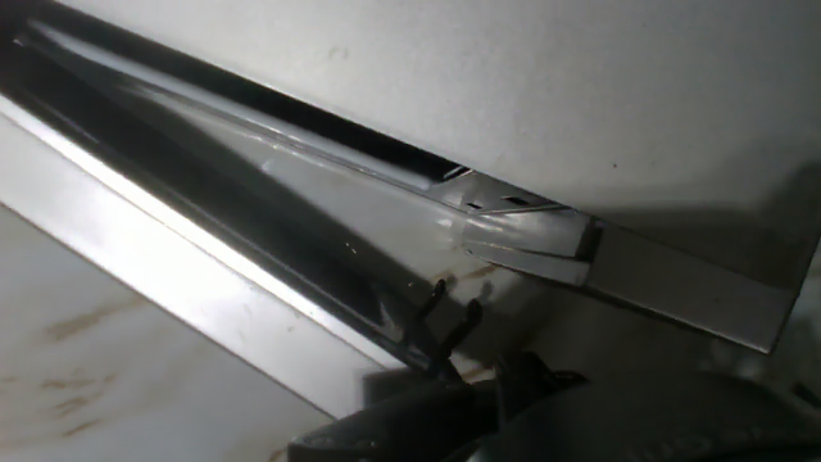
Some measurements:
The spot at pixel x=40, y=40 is 2.7 cm above the counter.
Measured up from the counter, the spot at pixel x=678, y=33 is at 28.2 cm.
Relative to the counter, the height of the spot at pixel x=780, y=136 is 28.0 cm.
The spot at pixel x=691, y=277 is 27.1 cm above the counter.
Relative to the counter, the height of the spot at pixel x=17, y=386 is 0.0 cm.
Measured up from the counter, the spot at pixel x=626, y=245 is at 27.1 cm.
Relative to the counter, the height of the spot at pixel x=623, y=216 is 27.3 cm.
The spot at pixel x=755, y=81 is 28.1 cm above the counter.
